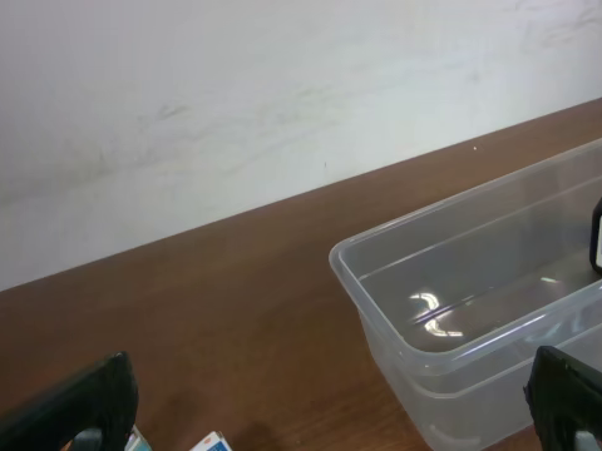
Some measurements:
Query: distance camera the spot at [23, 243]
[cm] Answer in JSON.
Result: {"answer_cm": 59.6}
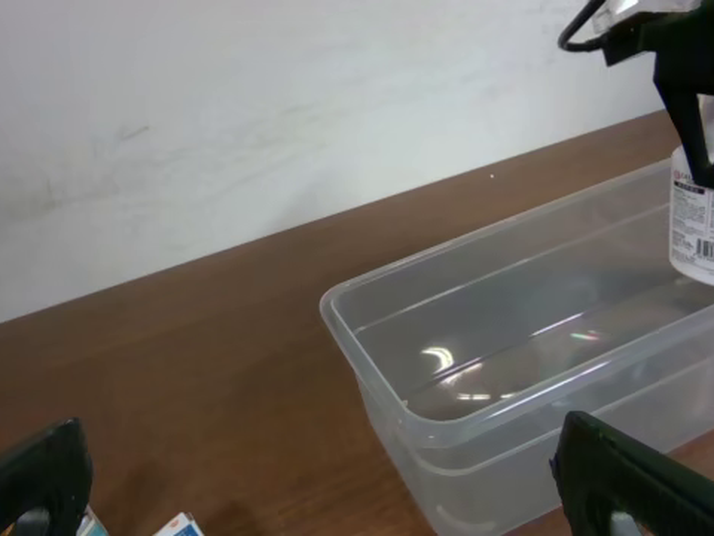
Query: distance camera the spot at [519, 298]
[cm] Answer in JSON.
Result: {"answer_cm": 35.3}
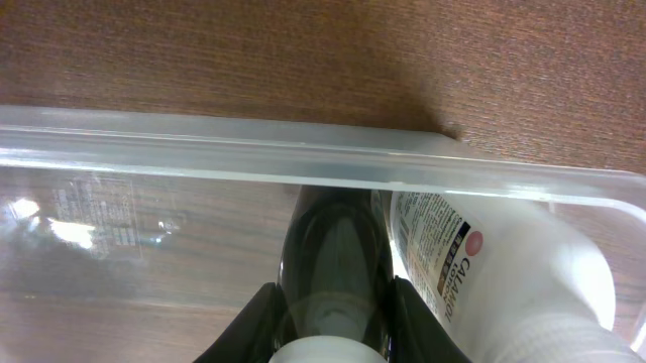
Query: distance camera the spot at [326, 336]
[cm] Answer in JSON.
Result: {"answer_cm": 6.7}
